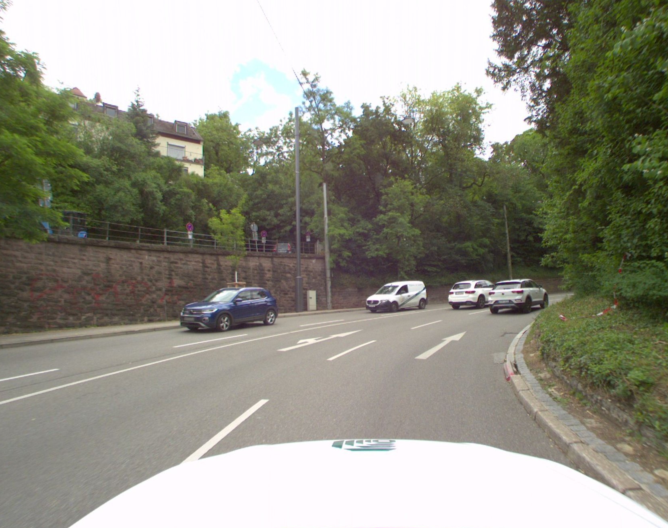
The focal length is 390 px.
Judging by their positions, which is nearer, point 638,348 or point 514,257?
point 638,348

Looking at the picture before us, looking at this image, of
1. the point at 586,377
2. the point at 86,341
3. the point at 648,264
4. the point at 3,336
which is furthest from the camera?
the point at 3,336

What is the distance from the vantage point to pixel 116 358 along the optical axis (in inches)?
356

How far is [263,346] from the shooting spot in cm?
1046

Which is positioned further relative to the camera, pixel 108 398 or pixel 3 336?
pixel 3 336

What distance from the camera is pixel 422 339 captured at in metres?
11.0

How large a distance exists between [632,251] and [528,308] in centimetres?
1239

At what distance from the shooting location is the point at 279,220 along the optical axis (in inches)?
1683

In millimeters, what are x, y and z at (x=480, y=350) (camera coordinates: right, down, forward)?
(3520, 2049, 9025)

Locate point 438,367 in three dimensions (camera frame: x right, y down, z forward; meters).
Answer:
(2.05, 2.00, 7.37)

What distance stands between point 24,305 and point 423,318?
1543 cm

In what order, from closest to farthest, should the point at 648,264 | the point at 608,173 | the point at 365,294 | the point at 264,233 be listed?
1. the point at 648,264
2. the point at 608,173
3. the point at 365,294
4. the point at 264,233

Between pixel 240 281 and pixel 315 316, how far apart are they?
5.69 metres

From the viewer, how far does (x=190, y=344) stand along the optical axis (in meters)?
11.1

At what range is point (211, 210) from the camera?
35467mm

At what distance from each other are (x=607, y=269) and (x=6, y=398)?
9659mm

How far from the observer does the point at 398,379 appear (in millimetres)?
6508

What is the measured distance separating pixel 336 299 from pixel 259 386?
76.4ft

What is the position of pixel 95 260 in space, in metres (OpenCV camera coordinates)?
(-10.19, -0.10, 17.57)

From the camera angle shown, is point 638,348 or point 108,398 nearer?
point 638,348

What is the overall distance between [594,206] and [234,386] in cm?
727

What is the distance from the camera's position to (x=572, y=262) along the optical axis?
11.0 meters

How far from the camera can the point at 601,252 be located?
6.85 metres
